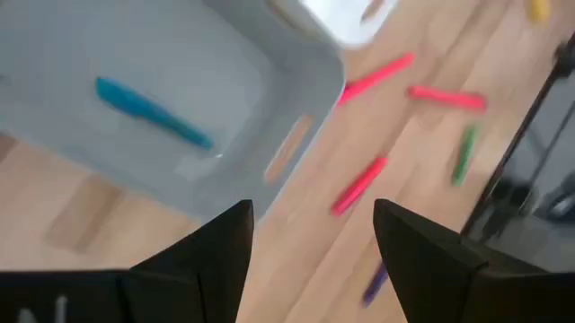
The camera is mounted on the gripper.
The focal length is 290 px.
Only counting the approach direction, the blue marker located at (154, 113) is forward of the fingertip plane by 4.7 in.
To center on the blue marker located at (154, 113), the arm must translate left.
